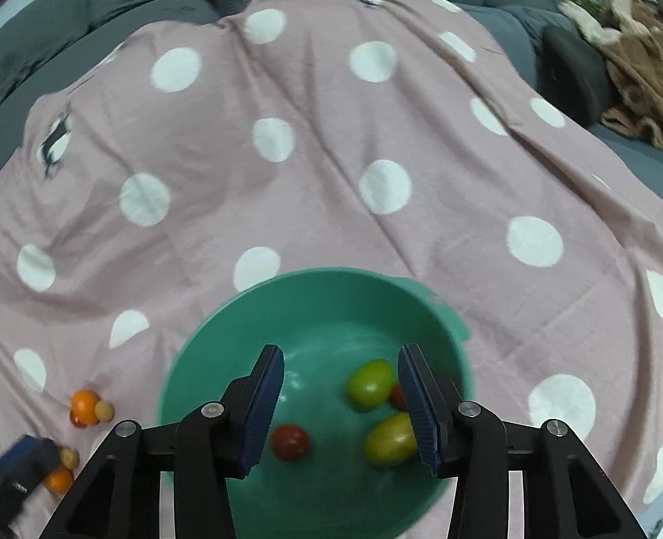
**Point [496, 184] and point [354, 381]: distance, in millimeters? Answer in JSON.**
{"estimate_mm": 277}

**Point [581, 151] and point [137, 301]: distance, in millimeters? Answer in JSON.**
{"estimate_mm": 673}

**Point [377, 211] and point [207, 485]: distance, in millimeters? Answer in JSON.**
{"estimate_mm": 349}

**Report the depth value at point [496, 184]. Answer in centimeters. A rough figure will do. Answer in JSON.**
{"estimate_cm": 32}

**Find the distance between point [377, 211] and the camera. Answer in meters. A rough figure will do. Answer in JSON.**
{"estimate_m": 0.37}

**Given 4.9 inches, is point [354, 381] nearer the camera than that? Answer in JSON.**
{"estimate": false}

